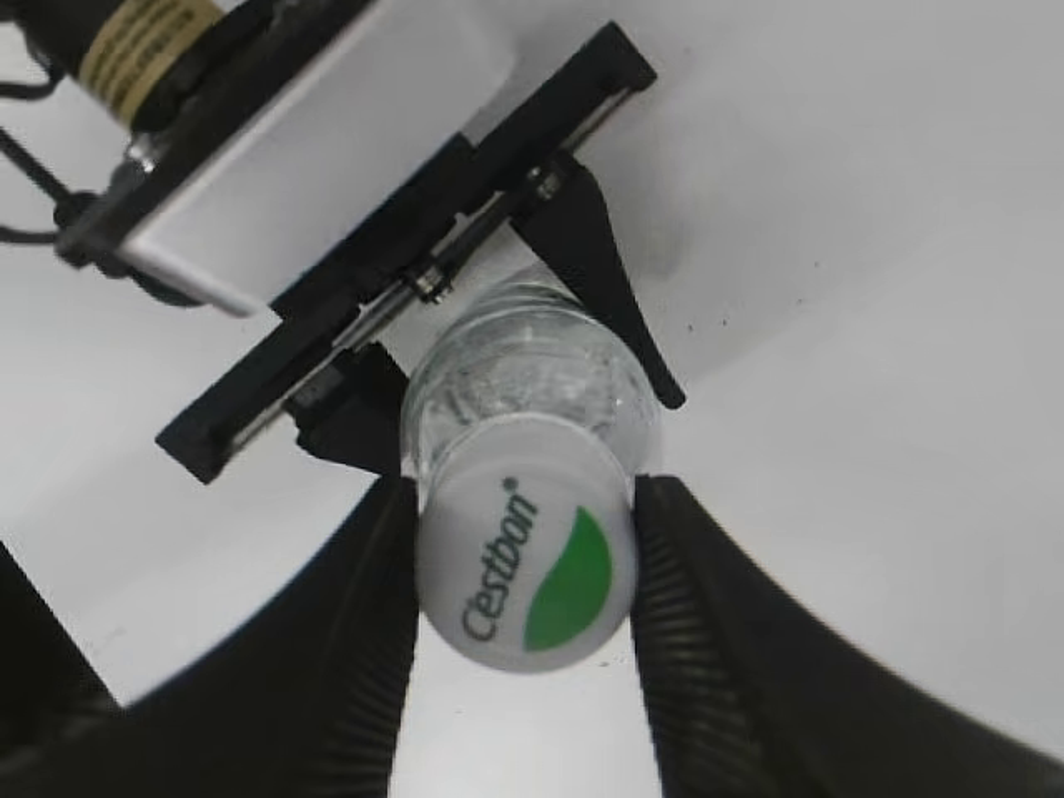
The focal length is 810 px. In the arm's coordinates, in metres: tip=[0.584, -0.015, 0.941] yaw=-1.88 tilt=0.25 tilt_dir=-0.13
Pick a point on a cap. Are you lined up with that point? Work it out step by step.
Cap: pixel (524, 564)
Going straight down, the gripper lands at: (528, 539)
Offset right in the picture ≈ 0.000 m
Offset up in the picture ≈ 0.003 m
Picture right, in the arm's axes = (cos(yaw), sin(yaw)) = (cos(-1.88), sin(-1.88)) = (-0.304, -0.953)
Picture up, in the arm's axes = (-sin(yaw), cos(yaw)) = (0.953, -0.304)
Move = offset right * picture right + offset up * picture up = 0.000 * (-0.304, -0.953) + 0.003 * (0.953, -0.304) = (0.003, -0.001) m
Goal = tip + move = (0.584, -0.015) + (0.003, -0.001) = (0.587, -0.016) m
Distance to move = sqrt(0.003^2 + (-0.001)^2) = 0.003 m
Lined up (within 0.02 m)? 0.003 < 0.02, so yes
